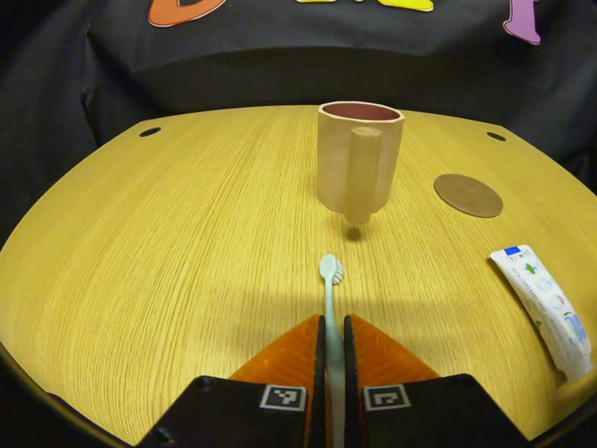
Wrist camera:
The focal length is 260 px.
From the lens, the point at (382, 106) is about 18.7cm away.
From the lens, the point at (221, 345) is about 13.7cm away.
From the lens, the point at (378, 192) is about 20.8cm away.
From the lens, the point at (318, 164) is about 21.3cm away.
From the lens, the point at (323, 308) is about 15.5cm away.
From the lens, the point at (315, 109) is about 49.6cm away.
